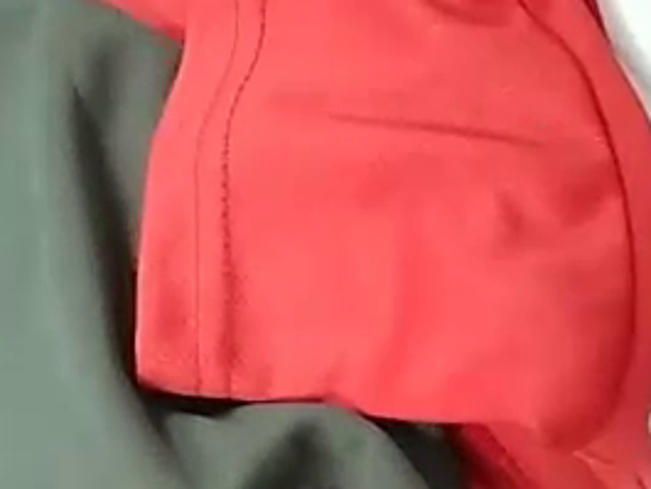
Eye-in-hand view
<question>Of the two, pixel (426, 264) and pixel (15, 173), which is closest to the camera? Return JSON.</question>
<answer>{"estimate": "pixel (426, 264)"}</answer>
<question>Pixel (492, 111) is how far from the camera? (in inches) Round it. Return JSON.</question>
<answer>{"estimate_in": 8}</answer>
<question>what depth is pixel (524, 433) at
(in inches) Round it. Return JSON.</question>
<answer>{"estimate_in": 7}</answer>
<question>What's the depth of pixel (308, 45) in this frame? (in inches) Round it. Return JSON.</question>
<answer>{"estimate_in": 8}</answer>
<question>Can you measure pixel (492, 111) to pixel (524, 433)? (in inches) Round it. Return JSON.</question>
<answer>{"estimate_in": 2}</answer>
